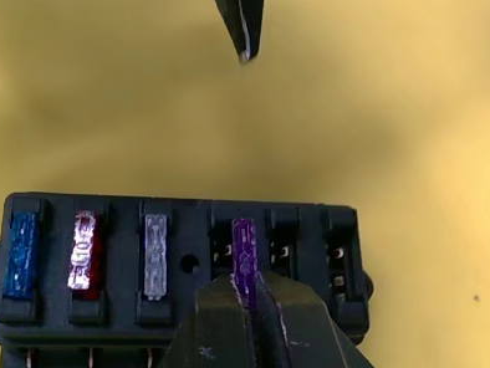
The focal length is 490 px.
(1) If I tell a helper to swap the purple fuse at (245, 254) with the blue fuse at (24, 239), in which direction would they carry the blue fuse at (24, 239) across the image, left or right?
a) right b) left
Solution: a
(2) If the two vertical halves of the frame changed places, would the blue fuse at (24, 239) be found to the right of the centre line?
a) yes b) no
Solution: a
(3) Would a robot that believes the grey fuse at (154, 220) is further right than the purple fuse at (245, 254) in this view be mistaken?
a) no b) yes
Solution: b
